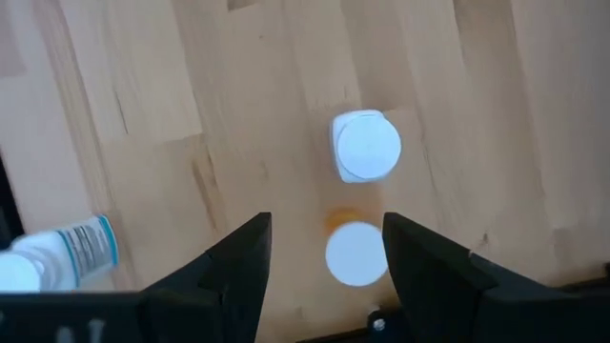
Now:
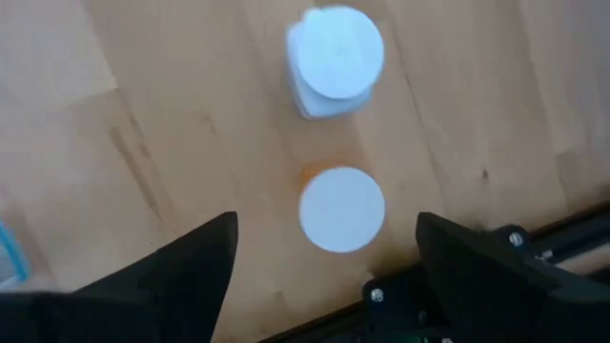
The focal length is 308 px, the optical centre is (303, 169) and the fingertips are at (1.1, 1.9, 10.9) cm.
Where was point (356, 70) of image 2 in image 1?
[379, 160]
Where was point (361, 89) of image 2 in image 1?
[381, 173]
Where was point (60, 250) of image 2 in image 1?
[141, 245]
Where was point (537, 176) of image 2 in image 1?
[533, 246]
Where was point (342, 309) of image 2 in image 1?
[348, 332]
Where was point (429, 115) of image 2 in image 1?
[441, 184]
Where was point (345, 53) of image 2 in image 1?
[372, 148]
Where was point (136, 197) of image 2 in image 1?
[202, 215]
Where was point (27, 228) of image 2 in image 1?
[122, 225]
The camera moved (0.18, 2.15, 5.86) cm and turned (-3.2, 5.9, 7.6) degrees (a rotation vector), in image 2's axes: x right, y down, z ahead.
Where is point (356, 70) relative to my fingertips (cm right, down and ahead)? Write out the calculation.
In image 1: (379, 160)
Lens distortion: small
With the camera's turn undone = (379, 160) rotated by (3.2, -5.9, -7.6) degrees = (343, 135)
Disparity in y = 135 - 70 = 65 px
Pixels from centre = 135 - 169 = -34 px
Depth = (focal length · move down - pixels from centre · move ahead) / disparity = (308 · 2.15 - (-34) · 5.86) / 65 = (662.2 - (-199.24)) / 65 = 861.44 / 65 = 13.3 cm
Right of the camera = (x - centre x) · depth / focal length = (356 - 303) · 13.3 / 308 = 2.3 cm
Down from the camera = (y - centre y) · depth / focal length = (70 - 169) · 13.3 / 308 = -4.3 cm
Offset = (right, down, depth) - fingertips = (2.3, -4.3, 13.3) - (1.1, 1.9, 10.9) = (1.2, -6.2, 2.4) cm
Is that point where the fingertips would close? no
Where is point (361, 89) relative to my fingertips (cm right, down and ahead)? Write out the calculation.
In image 1: (381, 173)
Lens distortion: small
With the camera's turn undone = (381, 173) rotated by (3.2, -5.9, -7.6) degrees = (347, 148)
Disparity in y = 148 - 89 = 59 px
Pixels from centre = 148 - 169 = -21 px
Depth = (focal length · move down - pixels from centre · move ahead) / disparity = (308 · 2.15 - (-21) · 5.86) / 59 = (662.2 - (-123.06)) / 59 = 785.26 / 59 = 13.3 cm
Right of the camera = (x - centre x) · depth / focal length = (361 - 303) · 13.3 / 308 = 2.5 cm
Down from the camera = (y - centre y) · depth / focal length = (89 - 169) · 13.3 / 308 = -3.5 cm
Offset = (right, down, depth) - fingertips = (2.5, -3.5, 13.3) - (1.1, 1.9, 10.9) = (1.4, -5.4, 2.4) cm
Is that point where the fingertips would close? no
